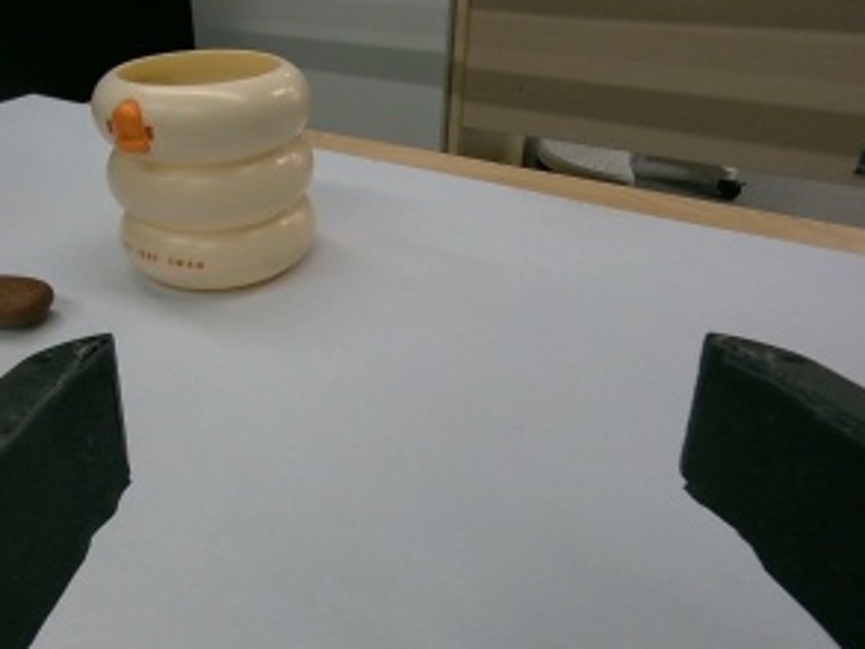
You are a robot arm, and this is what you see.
- Does a 220 mm opening suffice to grasp the cup at (205, 169) across its width?
- Yep
